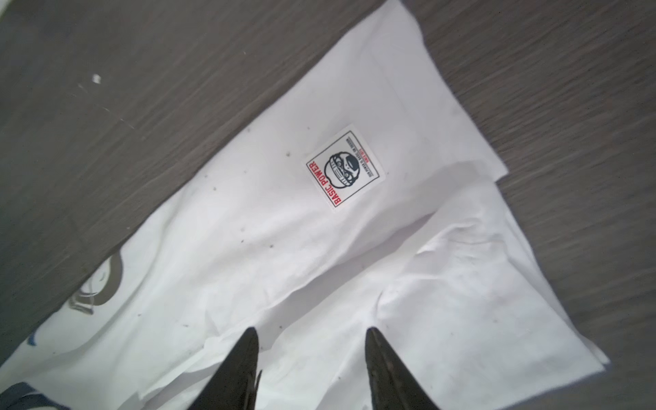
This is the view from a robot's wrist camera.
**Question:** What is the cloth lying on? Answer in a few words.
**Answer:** A dark, wood-grained surface

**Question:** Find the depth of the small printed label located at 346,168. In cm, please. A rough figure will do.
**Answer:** Approx. 16 cm

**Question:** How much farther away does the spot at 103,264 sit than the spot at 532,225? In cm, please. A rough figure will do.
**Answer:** Approx. 8 cm

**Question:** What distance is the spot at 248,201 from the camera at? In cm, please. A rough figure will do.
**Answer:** Approx. 17 cm

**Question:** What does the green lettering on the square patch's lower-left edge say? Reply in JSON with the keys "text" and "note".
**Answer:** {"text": "BASIC POWER", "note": "The lettering is red, not green."}

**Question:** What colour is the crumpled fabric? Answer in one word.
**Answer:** White

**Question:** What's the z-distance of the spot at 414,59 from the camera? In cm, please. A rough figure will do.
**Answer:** Approx. 14 cm

